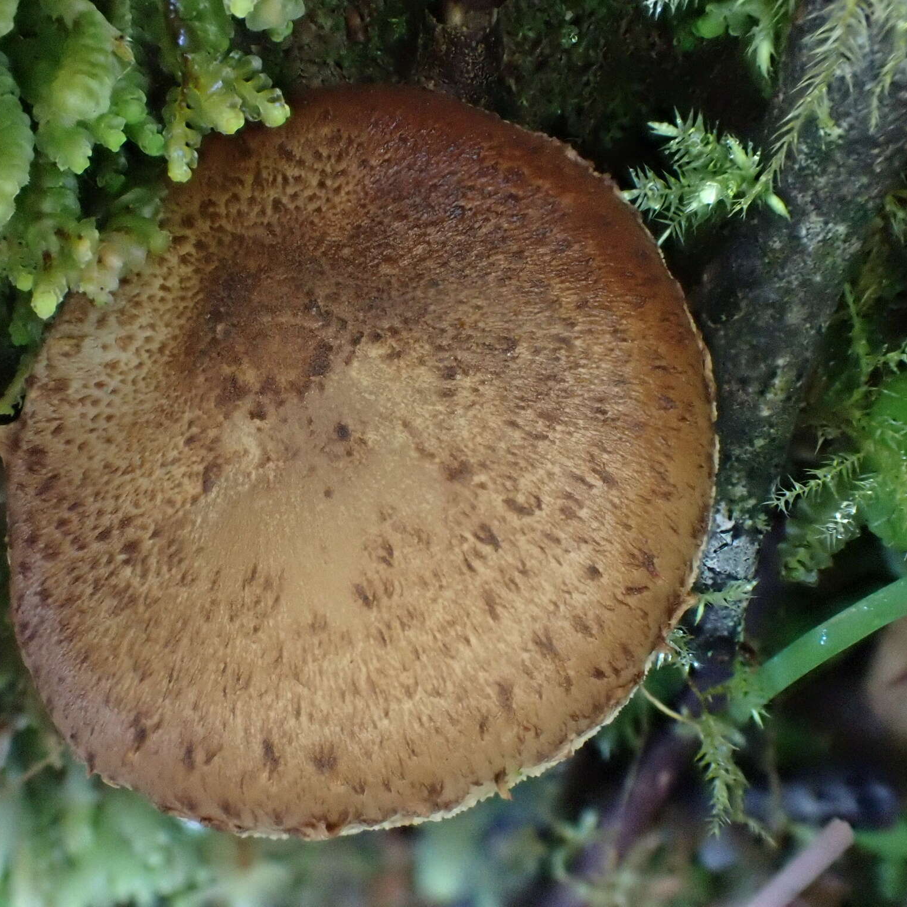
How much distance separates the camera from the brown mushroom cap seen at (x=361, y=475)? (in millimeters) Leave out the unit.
61
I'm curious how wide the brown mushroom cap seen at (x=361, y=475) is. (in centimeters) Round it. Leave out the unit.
4
